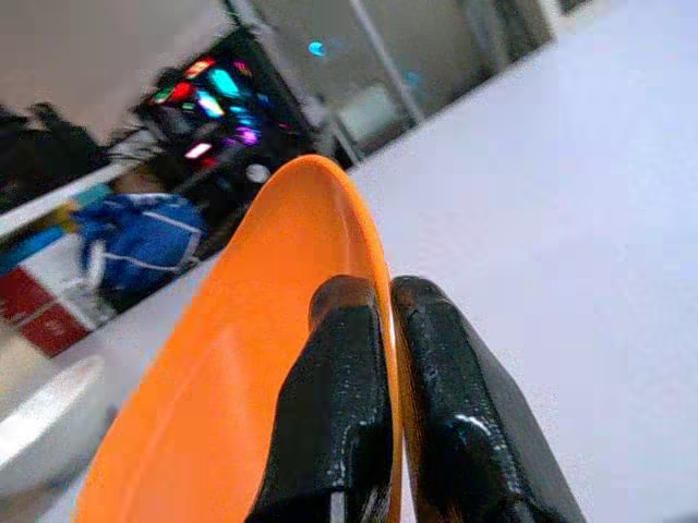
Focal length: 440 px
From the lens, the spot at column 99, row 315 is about 959 millimetres away.
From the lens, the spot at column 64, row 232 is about 988 millimetres away.
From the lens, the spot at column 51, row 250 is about 921 millimetres away.
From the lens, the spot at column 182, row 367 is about 212 millimetres away.
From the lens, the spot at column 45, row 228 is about 973 millimetres away.
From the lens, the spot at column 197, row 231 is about 985 millimetres away.
